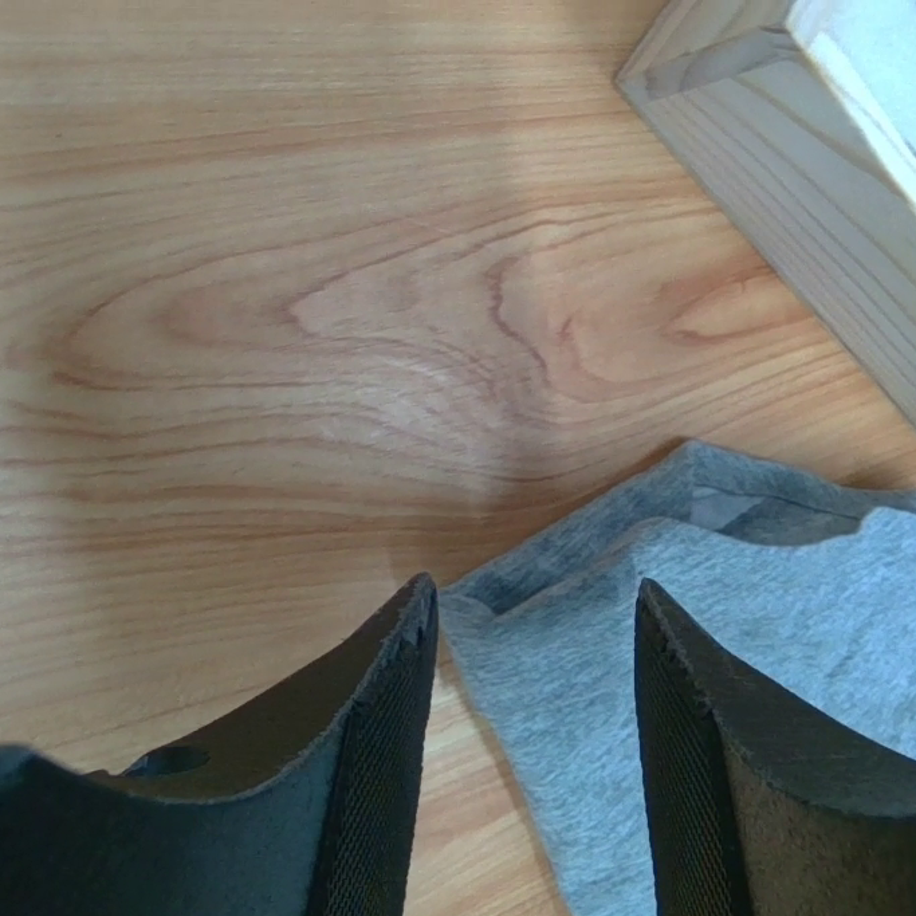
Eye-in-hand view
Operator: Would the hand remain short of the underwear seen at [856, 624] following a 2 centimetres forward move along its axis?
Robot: yes
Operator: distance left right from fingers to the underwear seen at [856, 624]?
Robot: right 8.3 centimetres
